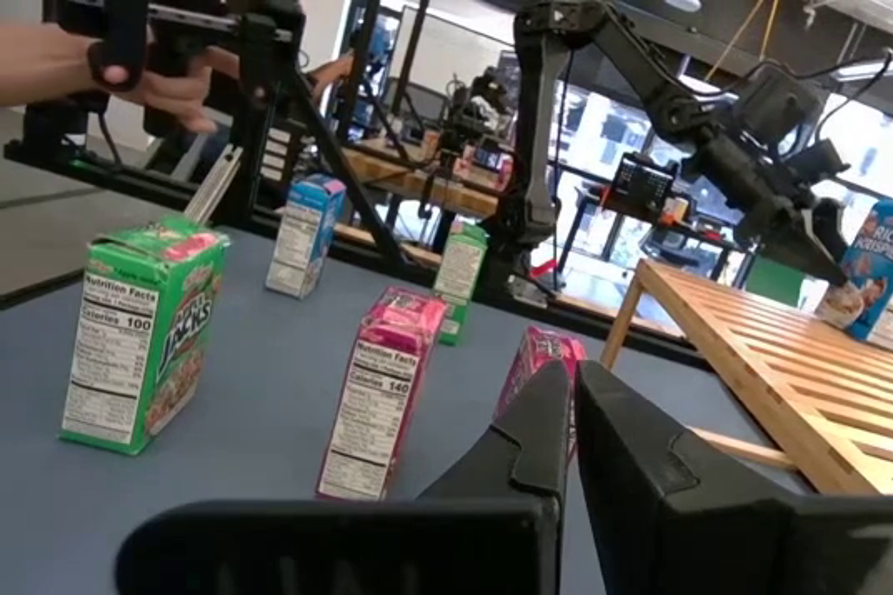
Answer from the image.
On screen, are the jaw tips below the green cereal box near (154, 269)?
yes
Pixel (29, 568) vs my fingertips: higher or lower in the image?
lower
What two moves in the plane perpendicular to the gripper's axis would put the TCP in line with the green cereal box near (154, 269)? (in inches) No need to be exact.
8 inches to the left / 1 inch down
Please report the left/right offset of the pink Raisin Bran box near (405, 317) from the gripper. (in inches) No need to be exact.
3 inches to the left
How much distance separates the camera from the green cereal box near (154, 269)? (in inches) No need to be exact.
11 inches
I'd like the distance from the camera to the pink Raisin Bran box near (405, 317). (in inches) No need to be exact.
12 inches
